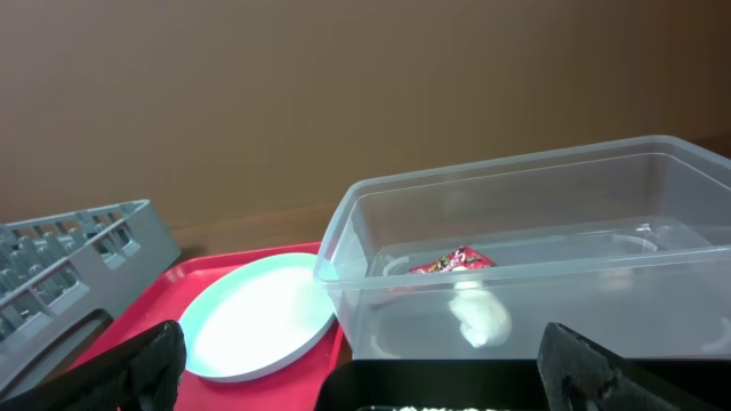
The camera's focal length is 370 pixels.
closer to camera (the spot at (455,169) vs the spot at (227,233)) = spot at (455,169)
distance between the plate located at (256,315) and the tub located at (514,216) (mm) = 300
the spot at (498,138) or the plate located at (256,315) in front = plate located at (256,315)
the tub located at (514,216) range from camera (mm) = 400
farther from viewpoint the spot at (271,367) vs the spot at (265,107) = spot at (265,107)
